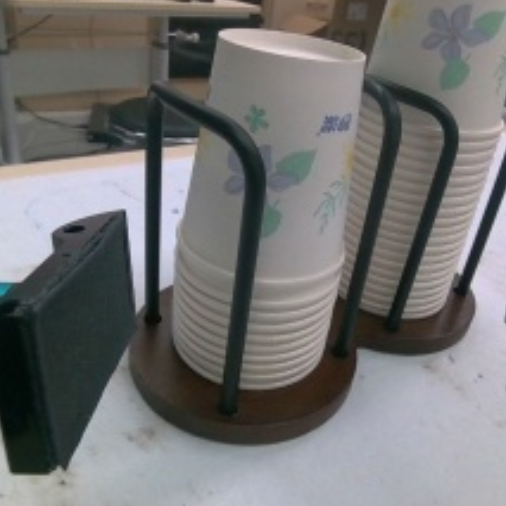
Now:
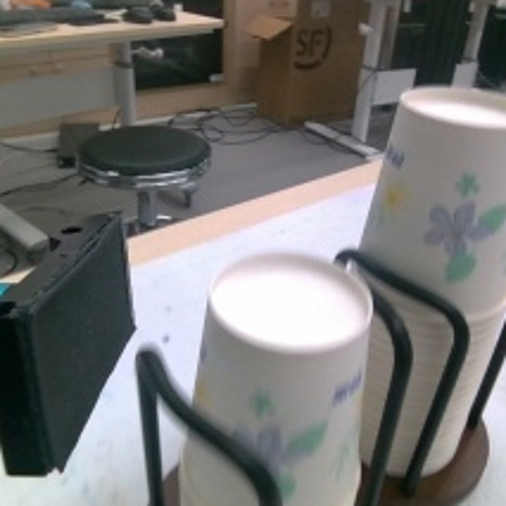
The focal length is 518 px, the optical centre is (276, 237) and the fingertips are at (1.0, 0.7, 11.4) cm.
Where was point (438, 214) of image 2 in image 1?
[436, 17]
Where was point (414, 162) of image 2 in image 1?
out of view
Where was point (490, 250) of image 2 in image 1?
[484, 59]
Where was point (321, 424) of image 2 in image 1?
[310, 151]
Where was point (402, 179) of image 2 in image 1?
out of view
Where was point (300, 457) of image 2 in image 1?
[288, 182]
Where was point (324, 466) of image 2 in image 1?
[310, 204]
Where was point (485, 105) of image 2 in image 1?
out of view
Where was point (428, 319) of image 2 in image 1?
[422, 129]
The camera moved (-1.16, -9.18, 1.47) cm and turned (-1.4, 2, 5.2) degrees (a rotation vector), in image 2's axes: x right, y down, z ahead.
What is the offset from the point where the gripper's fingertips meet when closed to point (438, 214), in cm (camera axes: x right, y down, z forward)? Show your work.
Match in image 1: (436, 17)
Lens distortion: small
Corrected for the turn = (436, 17) rotated by (1.4, -2, -5.2) degrees = (397, -9)
Shift in y = -9 - 214 = -223 px
Pixels from centre = -9 - 237 = -246 px
Depth = (focal length * move down - pixels from centre * move ahead) / shift = (518 * (-9.18) - (-246) * 1.47) / (-223) = (-4755.24 - (-361.62)) / (-223) = -4393.62 / (-223) = 19.7 cm
Right of the camera = (x - centre x) * depth / focal length = (438 - 276) * 19.7 / 518 = 6.2 cm
Down from the camera = (y - centre y) * depth / focal length = (214 - 237) * 19.7 / 518 = -0.9 cm
From the fingertips = (right, down, depth) - fingertips = (6.2, -0.9, 19.7) - (1.0, 0.7, 11.4) = (5.2, -1.6, 8.3) cm
Would closing now pinch that exact spot? no
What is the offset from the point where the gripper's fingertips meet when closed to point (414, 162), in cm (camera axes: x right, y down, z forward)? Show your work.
Match in image 1: out of view, so can't triangulate
Depth by eye ≈ 19.6 cm
Right of the camera = (x - centre x) * depth / focal length = (414 - 276) * 19.6 / 518 = 5.2 cm
Down from the camera = (y - centre y) * depth / focal length = (162 - 237) * 19.6 / 518 = -2.8 cm
From the fingertips = (right, down, depth) - fingertips = (5.2, -2.8, 19.6) - (1.0, 0.7, 11.4) = (4.2, -3.5, 8.2) cm
Would closing now pinch that exact spot? no
